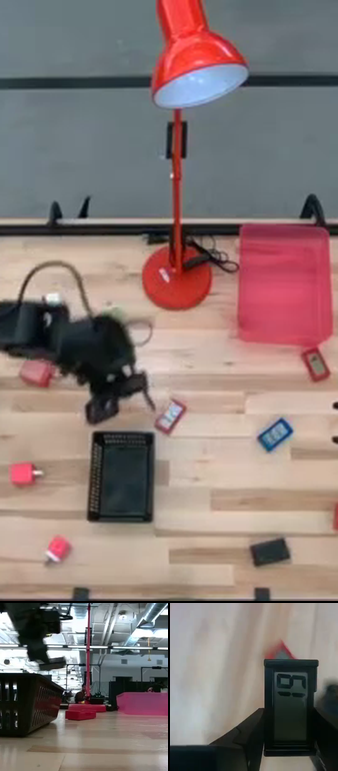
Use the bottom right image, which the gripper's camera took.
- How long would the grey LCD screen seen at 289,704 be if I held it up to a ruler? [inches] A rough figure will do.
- Roughly 2 in.
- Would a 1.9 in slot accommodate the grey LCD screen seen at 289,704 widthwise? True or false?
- True
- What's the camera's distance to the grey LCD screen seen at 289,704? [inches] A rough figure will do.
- Roughly 4 in from the viewpoint.
